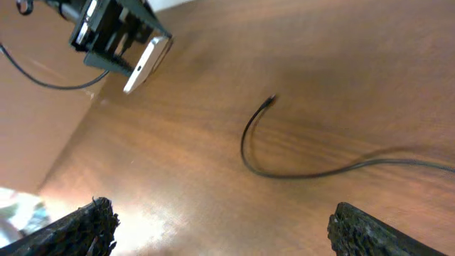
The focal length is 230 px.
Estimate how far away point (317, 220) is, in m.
0.264
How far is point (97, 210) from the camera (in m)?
0.083
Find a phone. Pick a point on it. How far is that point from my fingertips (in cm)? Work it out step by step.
Where the fingertips would meet: pixel (225, 212), depth: about 9.5 cm
Phone: pixel (146, 64), depth: about 25.5 cm
Ahead = object depth - fingertip depth = 25.5 - 9.5 = 16.0 cm
Right of the fingertips: about -8.8 cm
Down from the fingertips: about -10.4 cm
Straight-line distance = sqrt(ahead^2 + right^2 + down^2) = sqrt(16.0^2 + (-8.8)^2 + (-10.4)^2) = 21.0 cm
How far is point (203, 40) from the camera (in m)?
0.609
